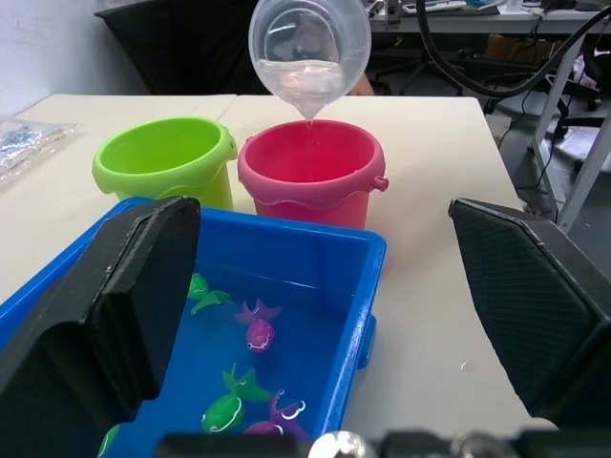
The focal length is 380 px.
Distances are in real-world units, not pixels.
As the crow flies, the spot at pixel (x=340, y=197) to the spot at pixel (x=531, y=254) is 18 centimetres.
From the camera's viewpoint, the closer of the spot at pixel (x=340, y=197) and the spot at pixel (x=167, y=200) is the spot at pixel (x=167, y=200).
Comparing the spot at pixel (x=531, y=400) with the spot at pixel (x=95, y=39), the nearer to the camera is the spot at pixel (x=531, y=400).
Measured in 3D, the distance from the spot at pixel (x=560, y=218) to the spot at pixel (x=167, y=200) is 139 centimetres.
